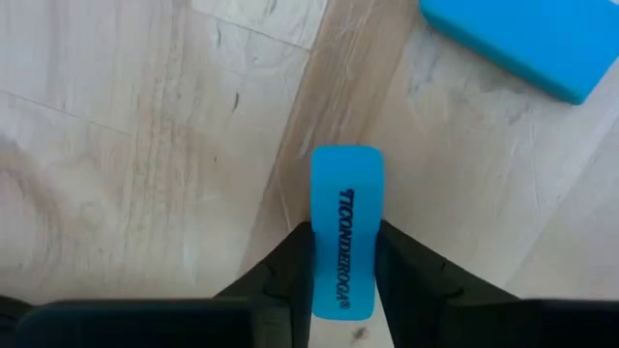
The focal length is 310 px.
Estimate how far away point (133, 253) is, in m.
0.11
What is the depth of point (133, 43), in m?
0.09
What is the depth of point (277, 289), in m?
0.06
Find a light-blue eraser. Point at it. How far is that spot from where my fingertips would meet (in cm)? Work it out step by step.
Where the fingertips would meet: pixel (341, 232), depth ≈ 11.0 cm
Light-blue eraser: pixel (346, 165), depth ≈ 8.8 cm
Forward = object depth − fingertip depth = 8.8 − 11.0 = -2.2 cm
Right of the fingertips ≈ 0.0 cm
Down from the fingertips ≈ -2.2 cm
Distance = √(forward² + right² + down²) = √((-2.2)² + 0.0² + (-2.2)²) = 3.1 cm
